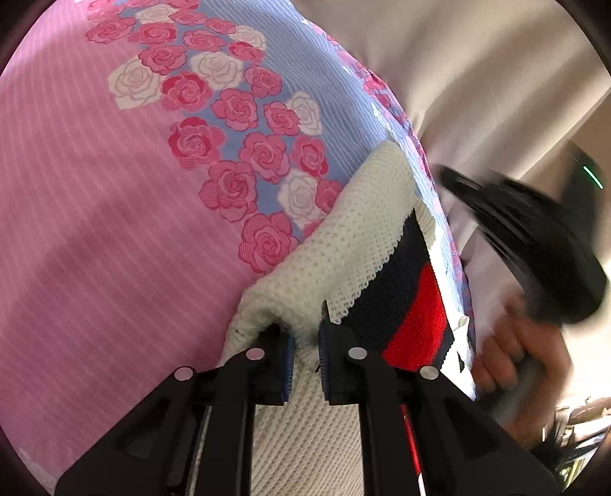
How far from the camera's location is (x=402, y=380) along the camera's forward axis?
68 mm

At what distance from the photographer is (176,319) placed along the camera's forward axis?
0.09 metres

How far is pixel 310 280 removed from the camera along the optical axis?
105 millimetres

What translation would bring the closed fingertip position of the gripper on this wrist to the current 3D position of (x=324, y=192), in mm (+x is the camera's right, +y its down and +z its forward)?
(14, -75, 34)

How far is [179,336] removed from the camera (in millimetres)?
89

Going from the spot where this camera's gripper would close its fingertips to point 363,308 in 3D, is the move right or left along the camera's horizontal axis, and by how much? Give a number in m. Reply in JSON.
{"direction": "right", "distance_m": 0.036}

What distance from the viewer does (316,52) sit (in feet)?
0.65

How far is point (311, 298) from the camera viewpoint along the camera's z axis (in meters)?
0.10

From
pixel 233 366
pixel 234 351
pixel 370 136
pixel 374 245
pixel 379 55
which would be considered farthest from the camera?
pixel 379 55

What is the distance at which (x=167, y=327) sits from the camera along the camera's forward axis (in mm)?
86

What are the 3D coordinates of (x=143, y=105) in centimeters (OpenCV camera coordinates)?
(-8.4, -7.5, 8.5)

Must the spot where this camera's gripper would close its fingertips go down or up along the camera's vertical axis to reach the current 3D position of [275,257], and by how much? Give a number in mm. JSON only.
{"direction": "up", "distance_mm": 30}

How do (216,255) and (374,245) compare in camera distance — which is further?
(374,245)

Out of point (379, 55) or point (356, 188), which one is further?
point (379, 55)

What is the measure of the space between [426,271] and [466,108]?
0.29 meters

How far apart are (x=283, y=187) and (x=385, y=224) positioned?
72 millimetres

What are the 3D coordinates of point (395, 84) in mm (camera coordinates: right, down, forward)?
(153, -278, 305)

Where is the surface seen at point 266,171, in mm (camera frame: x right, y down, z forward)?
(-23, -47, 134)

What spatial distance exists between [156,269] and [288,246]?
2.94 inches

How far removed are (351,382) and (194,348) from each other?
7.0 centimetres

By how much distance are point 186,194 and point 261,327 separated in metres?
0.07

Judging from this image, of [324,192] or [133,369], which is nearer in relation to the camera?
[133,369]

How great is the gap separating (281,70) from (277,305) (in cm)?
18.4

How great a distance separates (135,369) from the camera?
0.07 metres

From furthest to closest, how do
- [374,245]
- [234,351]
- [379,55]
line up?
1. [379,55]
2. [374,245]
3. [234,351]

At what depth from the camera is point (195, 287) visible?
0.10m

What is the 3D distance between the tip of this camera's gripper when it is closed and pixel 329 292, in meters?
0.03
